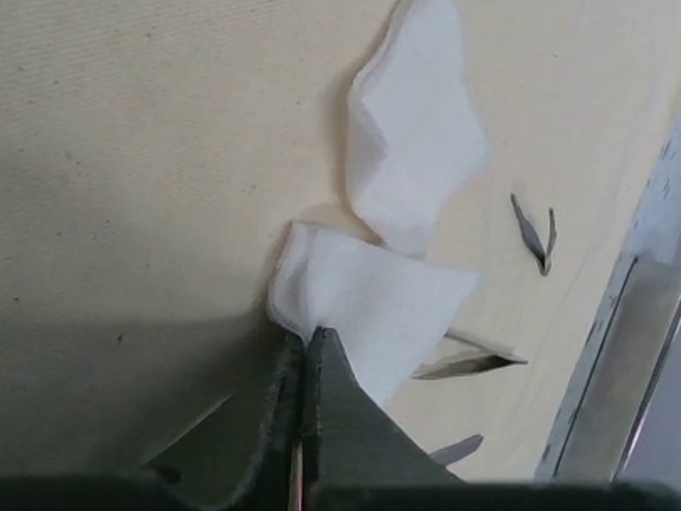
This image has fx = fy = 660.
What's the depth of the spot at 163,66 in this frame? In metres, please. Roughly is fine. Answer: 0.10
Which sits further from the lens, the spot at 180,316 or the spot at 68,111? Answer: spot at 180,316
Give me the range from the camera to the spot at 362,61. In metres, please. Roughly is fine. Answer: 0.14
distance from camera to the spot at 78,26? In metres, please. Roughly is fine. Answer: 0.08
